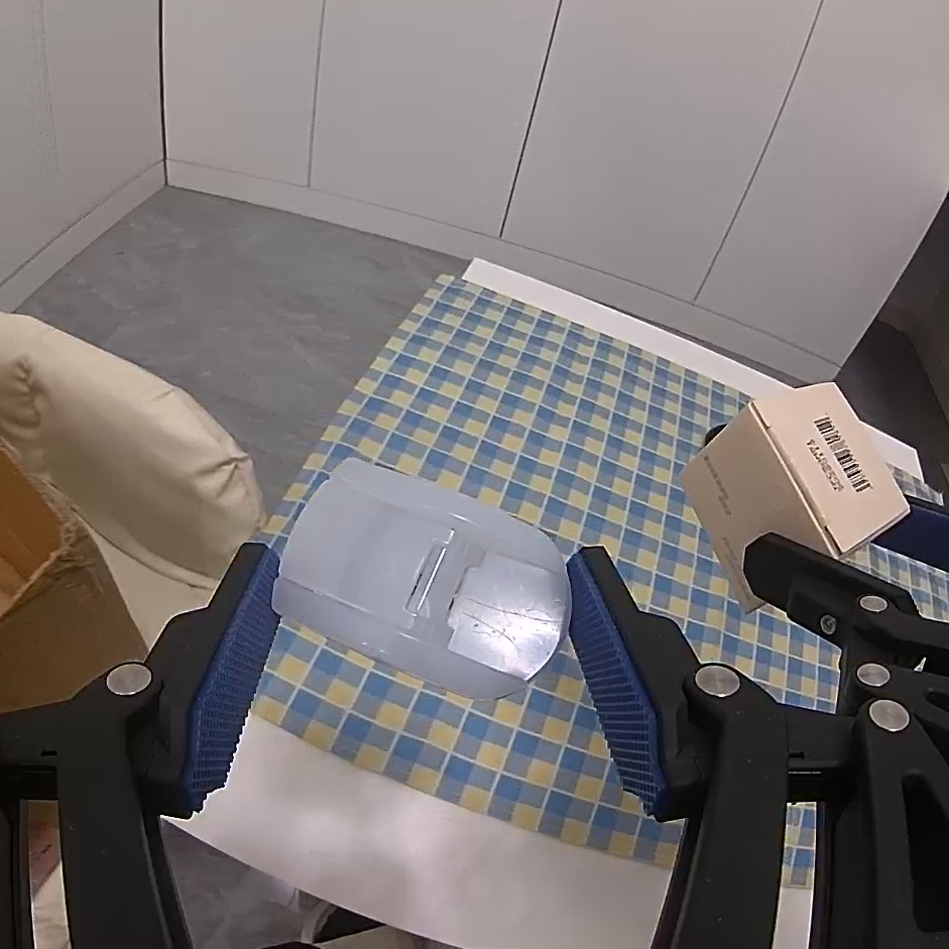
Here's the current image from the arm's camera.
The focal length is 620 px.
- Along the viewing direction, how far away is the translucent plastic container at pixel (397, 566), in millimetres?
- ~112 mm
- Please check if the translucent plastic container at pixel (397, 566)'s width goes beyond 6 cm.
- nope
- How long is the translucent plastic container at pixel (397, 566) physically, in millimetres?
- ~56 mm
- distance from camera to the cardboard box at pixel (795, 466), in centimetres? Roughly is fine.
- ~14 cm
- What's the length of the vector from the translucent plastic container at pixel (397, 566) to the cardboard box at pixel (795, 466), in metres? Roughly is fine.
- ~0.11 m
